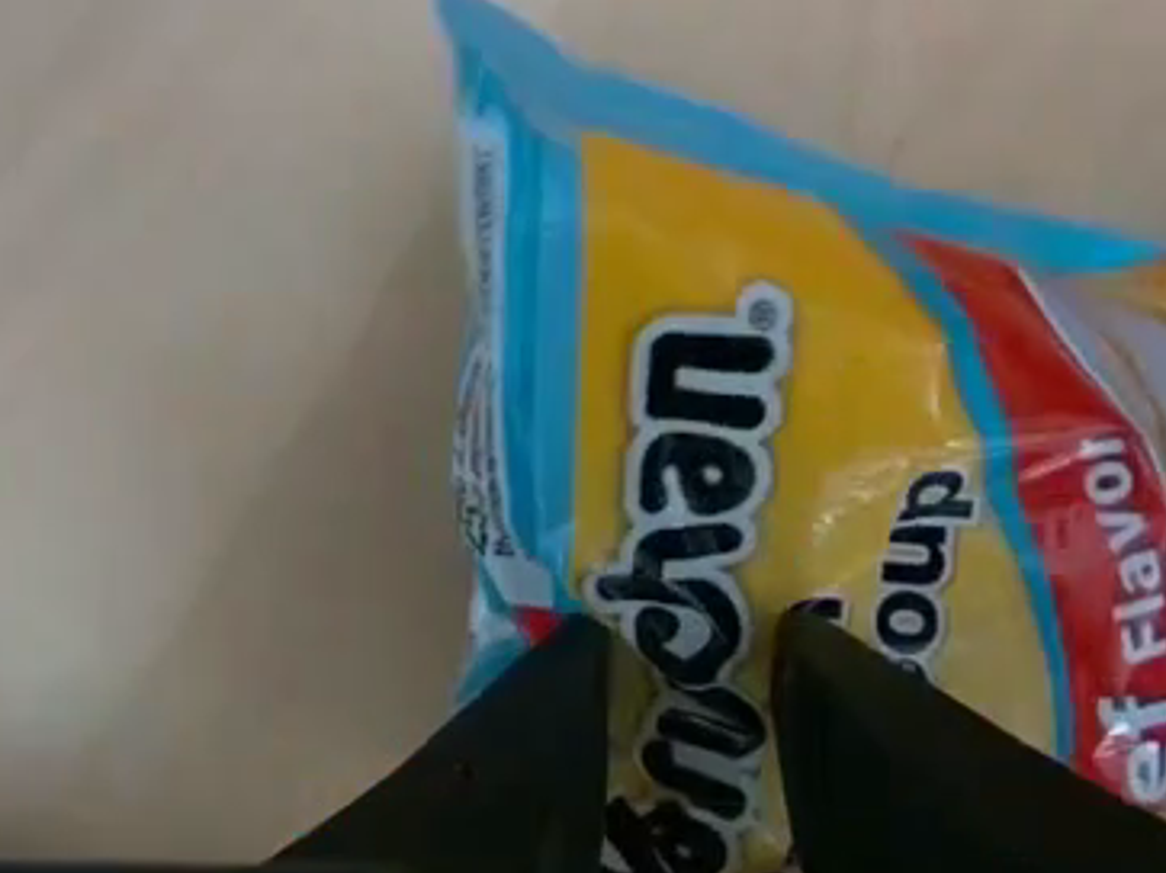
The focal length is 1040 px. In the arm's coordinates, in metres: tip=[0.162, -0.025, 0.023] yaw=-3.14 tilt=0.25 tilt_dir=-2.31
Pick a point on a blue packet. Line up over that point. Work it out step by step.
Blue packet: at (904, 492)
Spot straight below the gripper: (686, 651)
Error right in the image ≈ 0.021 m
Error up in the image ≈ 0.018 m
Image right, in the arm's axes = (cos(yaw), sin(yaw)) = (cos(-3.14), sin(-3.14)) = (-1.000, -0.002)
Image up, in the arm's axes = (-sin(yaw), cos(yaw)) = (0.002, -1.000)
Move = error right × image right + error up × image up = 0.021 × (-1.000, -0.002) + 0.018 × (0.002, -1.000) = (-0.021, -0.018) m
Target = tip + move = (0.162, -0.025) + (-0.021, -0.018) = (0.141, -0.043) m
Distance to move = √((-0.021)² + (-0.018)²) = 0.028 m
Already lined up (within 0.02 m)? 0.028 ≥ 0.02, so no
